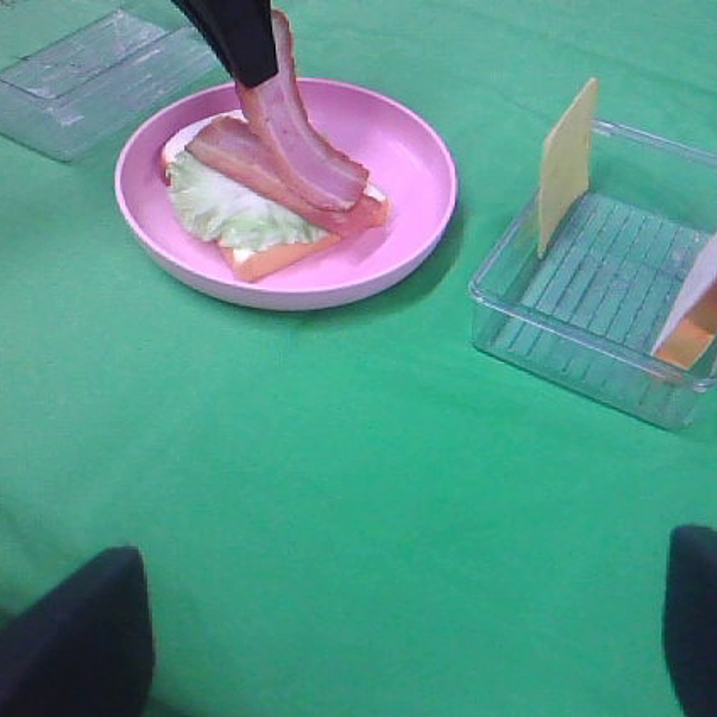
(1) Would telling the robot to swing its gripper rightward in the camera frame send it away from it or toward it, with respect to the lettuce?
Solution: away from it
(2) Would you disagree or agree that, from the camera's view, the lettuce is not on the gripper's left?
Solution: disagree
